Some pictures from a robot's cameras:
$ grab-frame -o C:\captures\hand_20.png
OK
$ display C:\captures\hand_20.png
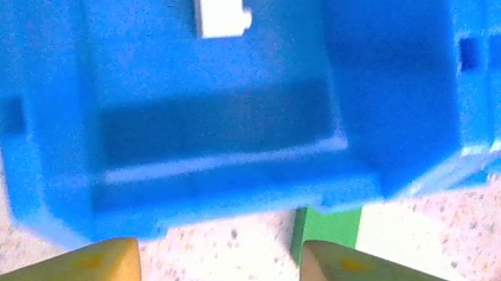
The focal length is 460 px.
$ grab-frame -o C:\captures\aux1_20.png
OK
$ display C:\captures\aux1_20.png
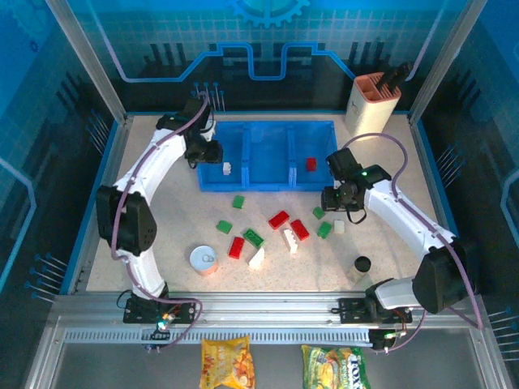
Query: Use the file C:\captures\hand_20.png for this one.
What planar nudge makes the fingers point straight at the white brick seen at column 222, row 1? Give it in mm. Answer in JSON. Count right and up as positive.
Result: {"right_mm": 0, "up_mm": 14}
